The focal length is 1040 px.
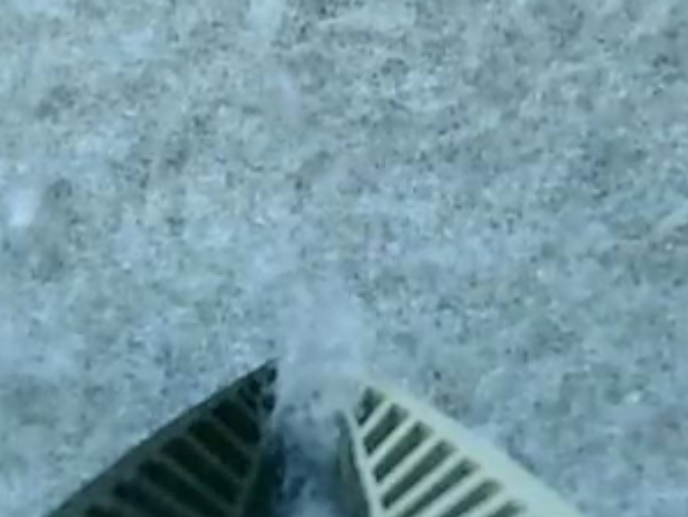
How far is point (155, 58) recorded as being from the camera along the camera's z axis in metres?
0.137

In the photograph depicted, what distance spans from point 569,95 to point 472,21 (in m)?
0.016

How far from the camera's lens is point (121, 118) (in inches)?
5.43

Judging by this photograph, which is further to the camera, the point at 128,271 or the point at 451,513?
the point at 128,271

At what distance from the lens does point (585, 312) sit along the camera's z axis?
0.130 meters

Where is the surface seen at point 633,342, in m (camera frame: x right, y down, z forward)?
(0.036, 0.010, 0.129)

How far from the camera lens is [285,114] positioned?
13.5cm

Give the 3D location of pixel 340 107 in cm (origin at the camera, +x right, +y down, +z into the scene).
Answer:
(0.0, -2.0, 13.4)

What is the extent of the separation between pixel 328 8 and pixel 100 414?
0.199ft

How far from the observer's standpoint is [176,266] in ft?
0.448

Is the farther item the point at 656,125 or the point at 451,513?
the point at 656,125

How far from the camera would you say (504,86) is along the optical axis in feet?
0.432

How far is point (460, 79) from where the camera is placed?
5.21 inches

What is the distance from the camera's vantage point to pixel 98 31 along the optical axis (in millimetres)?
139

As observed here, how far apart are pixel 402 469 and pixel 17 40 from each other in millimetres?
78

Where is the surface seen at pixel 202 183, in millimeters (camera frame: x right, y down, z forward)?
(-19, -10, 136)

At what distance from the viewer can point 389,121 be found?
13.3 centimetres

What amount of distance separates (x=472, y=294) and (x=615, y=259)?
0.72 inches

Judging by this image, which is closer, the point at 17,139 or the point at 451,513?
the point at 451,513
